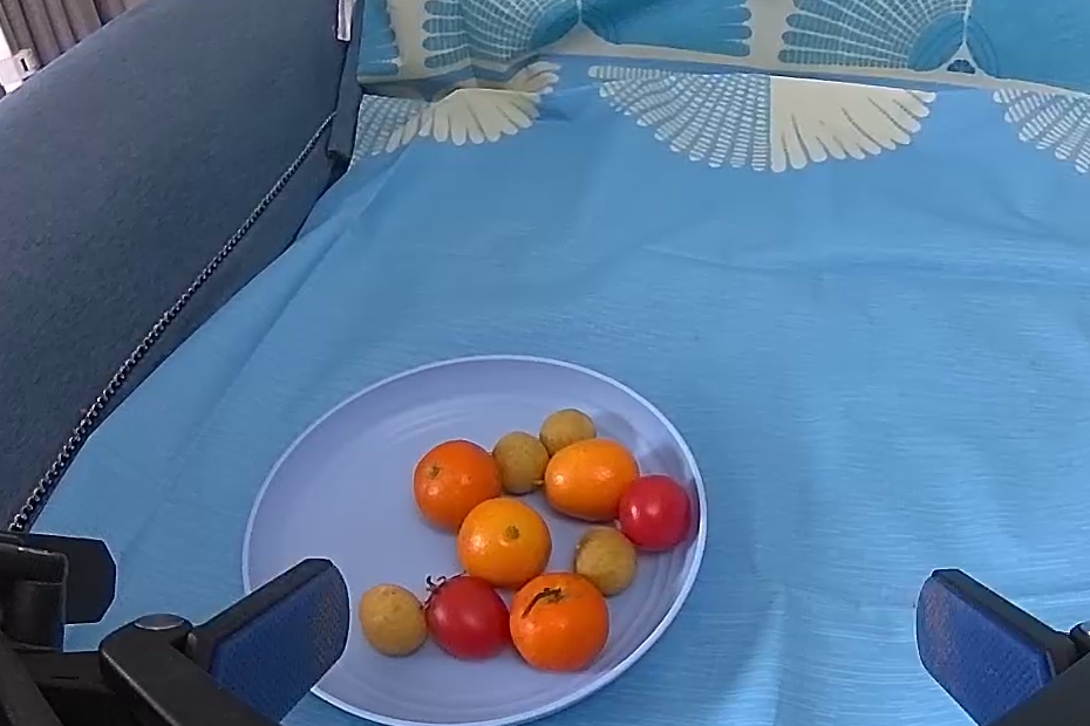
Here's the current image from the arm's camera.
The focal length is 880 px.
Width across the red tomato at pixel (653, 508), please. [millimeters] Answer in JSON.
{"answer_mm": 30}

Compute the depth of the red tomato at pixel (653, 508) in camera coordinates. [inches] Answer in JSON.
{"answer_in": 13.6}

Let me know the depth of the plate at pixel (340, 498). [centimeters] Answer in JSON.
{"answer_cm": 38.4}

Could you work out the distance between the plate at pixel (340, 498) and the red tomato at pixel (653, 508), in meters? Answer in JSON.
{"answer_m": 0.146}

